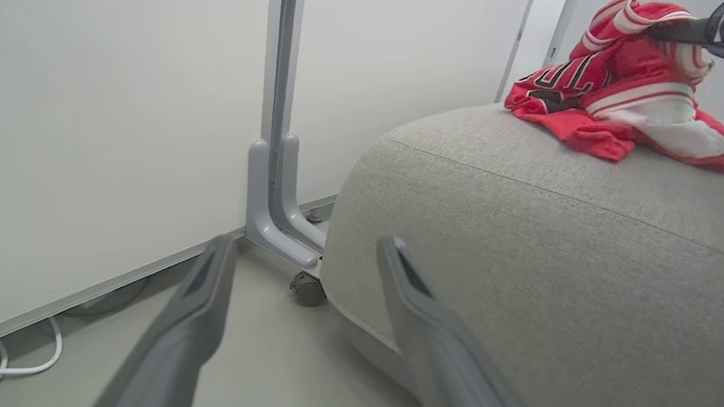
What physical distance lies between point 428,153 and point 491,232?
0.340ft

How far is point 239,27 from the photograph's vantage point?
51.9 cm

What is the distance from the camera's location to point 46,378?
41.4cm

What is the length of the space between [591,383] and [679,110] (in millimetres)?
255

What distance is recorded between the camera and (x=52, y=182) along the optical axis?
383 mm

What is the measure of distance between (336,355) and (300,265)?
166mm

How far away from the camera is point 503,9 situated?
117.9 cm

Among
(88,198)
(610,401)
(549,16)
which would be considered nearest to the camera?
(610,401)

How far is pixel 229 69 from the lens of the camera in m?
0.531

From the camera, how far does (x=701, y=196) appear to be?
0.308 meters

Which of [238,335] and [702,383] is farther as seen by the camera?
[238,335]

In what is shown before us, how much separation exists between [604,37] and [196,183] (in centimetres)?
53.2

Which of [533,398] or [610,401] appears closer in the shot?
[610,401]

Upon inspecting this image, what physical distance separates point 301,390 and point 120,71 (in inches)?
18.11

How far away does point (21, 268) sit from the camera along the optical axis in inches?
15.04

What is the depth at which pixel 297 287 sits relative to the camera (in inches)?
24.79

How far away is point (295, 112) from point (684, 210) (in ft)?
1.826

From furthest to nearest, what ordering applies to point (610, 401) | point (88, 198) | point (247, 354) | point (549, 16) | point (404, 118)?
point (549, 16)
point (404, 118)
point (247, 354)
point (88, 198)
point (610, 401)

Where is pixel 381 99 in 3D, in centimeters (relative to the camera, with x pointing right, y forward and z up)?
(4.4, 88.2, 24.0)

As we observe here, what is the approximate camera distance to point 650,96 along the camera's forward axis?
367 millimetres

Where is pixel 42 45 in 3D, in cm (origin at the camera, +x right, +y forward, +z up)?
(-31.6, 33.4, 15.9)

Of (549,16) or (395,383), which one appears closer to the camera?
(395,383)

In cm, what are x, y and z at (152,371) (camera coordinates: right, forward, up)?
(-3.7, 6.1, -3.0)
